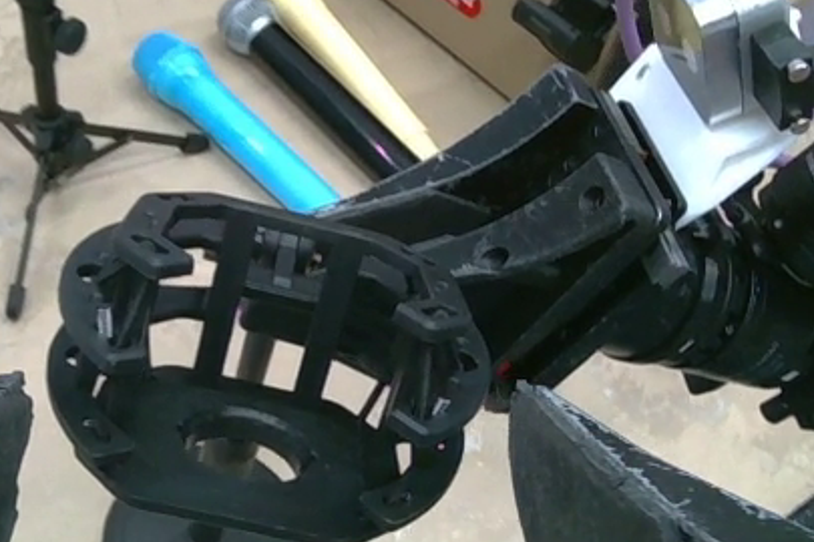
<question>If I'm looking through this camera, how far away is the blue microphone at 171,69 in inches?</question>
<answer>25.5 inches</answer>
